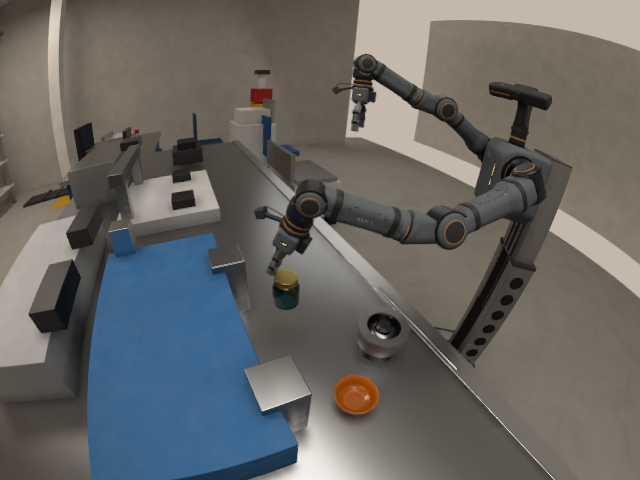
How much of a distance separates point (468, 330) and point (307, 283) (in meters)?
0.84

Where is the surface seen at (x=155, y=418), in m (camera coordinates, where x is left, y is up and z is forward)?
(0.244, -0.265, 0.295)

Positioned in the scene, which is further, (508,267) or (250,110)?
(250,110)

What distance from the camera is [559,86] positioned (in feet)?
12.30

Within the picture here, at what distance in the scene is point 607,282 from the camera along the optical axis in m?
2.28

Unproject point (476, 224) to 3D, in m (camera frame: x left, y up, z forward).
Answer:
(-0.363, 0.036, 0.565)

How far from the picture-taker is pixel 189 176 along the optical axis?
128.3cm

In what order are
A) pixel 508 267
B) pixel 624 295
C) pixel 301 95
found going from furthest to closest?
pixel 301 95 > pixel 624 295 > pixel 508 267

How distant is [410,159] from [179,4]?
19.581 feet

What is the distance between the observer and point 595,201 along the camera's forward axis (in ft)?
12.18

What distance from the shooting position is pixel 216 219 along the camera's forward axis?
1.07m

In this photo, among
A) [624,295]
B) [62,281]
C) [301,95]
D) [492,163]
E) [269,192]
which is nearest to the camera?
[62,281]

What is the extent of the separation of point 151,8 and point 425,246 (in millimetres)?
6066

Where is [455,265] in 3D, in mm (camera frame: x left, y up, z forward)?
(-1313, -247, 2430)

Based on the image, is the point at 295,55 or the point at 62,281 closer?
the point at 62,281

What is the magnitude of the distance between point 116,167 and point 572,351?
126.31 inches

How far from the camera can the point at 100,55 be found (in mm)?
3079

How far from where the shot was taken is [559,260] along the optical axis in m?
2.67

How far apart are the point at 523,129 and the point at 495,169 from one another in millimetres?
178

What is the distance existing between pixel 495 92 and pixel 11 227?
5.46 m

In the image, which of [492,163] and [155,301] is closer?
[155,301]

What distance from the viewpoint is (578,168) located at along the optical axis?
12.940ft

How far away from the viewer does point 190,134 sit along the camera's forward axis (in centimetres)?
486.1
